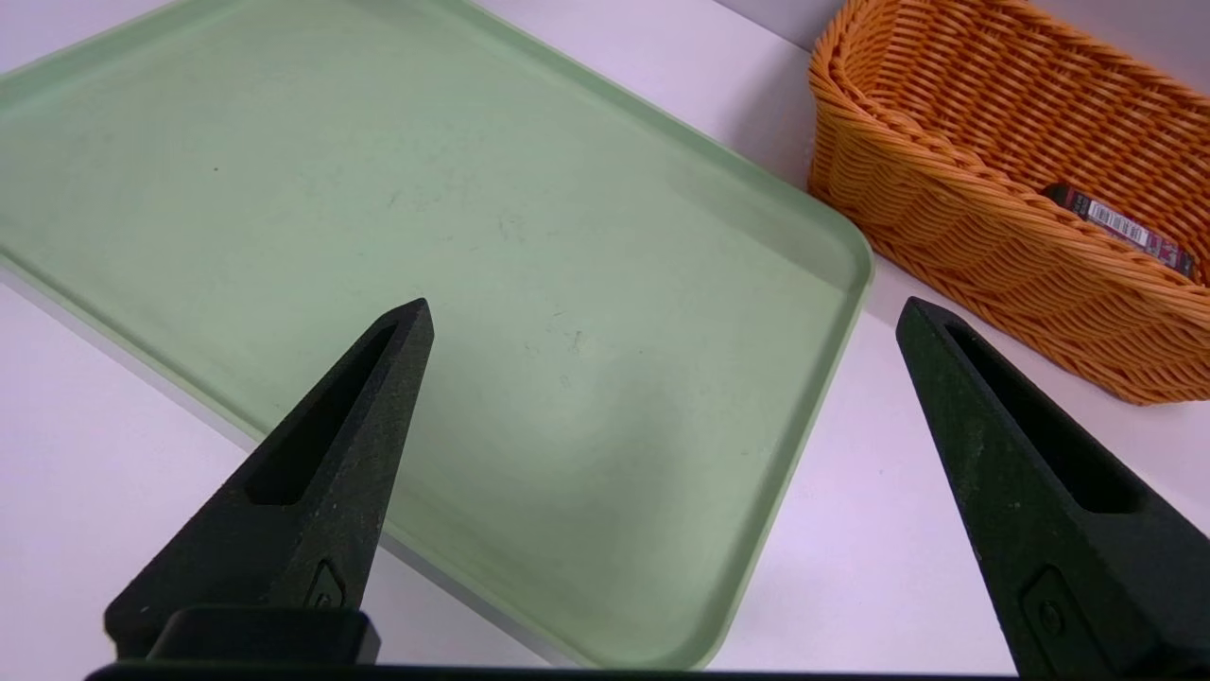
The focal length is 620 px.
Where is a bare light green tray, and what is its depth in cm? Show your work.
Position in the image: (472, 190)
Edge pixels: (42, 59), (785, 489)
Apparent span = sqrt((785 - 42)**2 + (489 - 59)**2) = 858 px
Real span ~ 38.4 cm
Distance = focal length * real span / apparent span = 620 * 38.4 / 858 = 27.7 cm
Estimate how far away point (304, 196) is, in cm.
28.4
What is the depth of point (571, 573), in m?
0.22
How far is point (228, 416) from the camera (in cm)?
21.9
